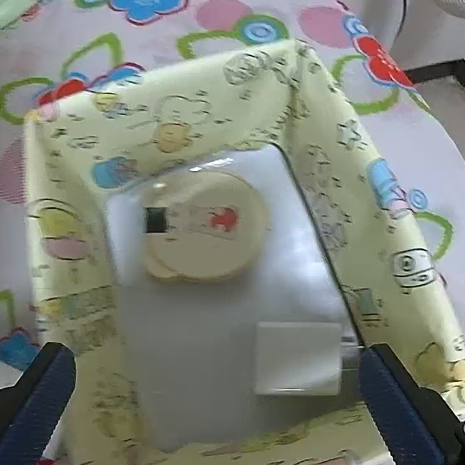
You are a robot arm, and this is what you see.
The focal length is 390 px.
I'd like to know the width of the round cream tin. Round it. about 3 inches
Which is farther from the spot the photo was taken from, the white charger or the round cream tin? the round cream tin
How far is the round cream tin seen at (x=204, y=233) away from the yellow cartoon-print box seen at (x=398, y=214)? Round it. about 5 inches
